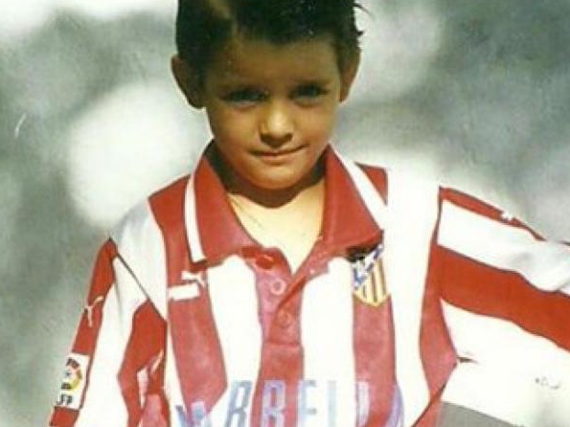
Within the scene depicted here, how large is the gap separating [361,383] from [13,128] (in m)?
0.68

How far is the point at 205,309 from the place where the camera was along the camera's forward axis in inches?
64.7

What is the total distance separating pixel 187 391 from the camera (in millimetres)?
1630

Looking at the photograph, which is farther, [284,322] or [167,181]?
[167,181]

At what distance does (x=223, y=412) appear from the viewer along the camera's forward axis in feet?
5.32

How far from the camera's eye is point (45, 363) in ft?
6.80

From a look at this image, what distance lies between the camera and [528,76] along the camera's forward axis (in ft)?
6.72

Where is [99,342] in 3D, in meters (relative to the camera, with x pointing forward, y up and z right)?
(1.66, -0.14, -0.21)

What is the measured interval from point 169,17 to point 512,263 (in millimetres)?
631

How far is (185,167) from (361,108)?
0.83 ft

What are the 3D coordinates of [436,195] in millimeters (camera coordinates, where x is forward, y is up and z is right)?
(1708, 20, 171)

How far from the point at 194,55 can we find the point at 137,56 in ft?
1.27

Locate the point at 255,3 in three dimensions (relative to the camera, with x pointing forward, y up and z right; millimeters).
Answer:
(1595, 222, -31)

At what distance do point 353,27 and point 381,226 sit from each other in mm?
224

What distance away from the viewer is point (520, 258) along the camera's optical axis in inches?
66.2

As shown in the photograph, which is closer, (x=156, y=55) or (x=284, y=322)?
(x=284, y=322)

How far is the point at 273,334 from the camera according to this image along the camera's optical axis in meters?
1.64

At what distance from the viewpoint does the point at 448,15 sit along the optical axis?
6.70ft

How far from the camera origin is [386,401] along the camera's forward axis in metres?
1.66

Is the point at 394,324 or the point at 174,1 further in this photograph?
the point at 174,1

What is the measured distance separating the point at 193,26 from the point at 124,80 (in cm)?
40
